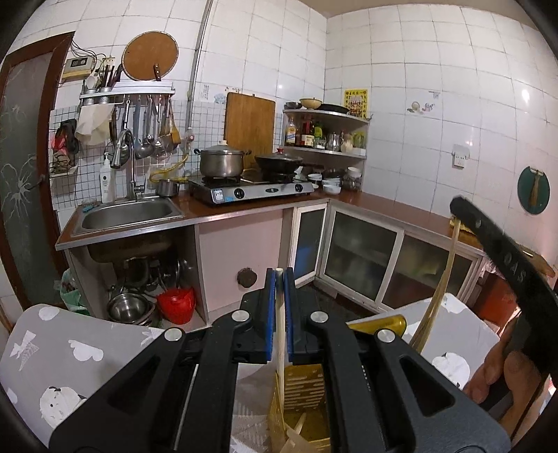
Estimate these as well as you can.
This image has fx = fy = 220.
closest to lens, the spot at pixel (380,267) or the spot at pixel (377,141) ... The spot at pixel (380,267).
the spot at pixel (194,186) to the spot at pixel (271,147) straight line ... 0.79 metres.
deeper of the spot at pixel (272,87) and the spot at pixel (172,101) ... The spot at pixel (272,87).
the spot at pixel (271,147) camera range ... 1.67 metres.
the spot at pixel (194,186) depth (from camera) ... 1.12 metres.
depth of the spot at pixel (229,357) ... 0.06 metres.
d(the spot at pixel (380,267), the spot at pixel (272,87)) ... 1.57 metres.
